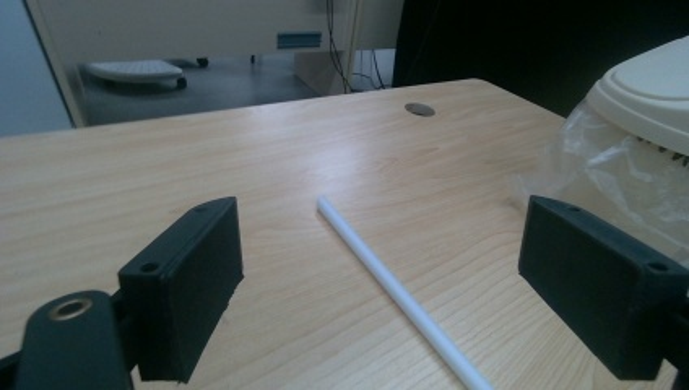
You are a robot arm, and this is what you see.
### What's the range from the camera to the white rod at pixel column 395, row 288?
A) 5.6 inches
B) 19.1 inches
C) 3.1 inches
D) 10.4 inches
D

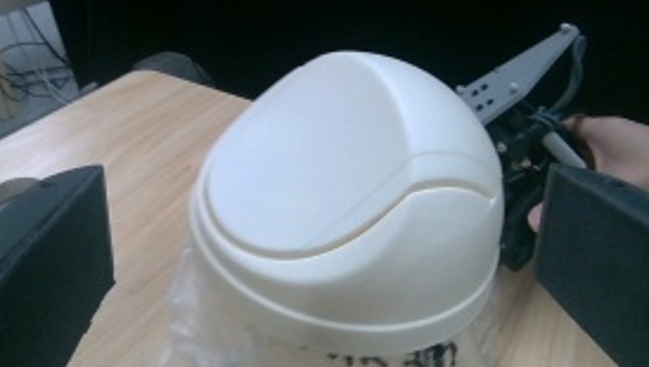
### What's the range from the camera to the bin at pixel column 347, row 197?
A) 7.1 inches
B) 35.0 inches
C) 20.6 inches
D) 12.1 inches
A

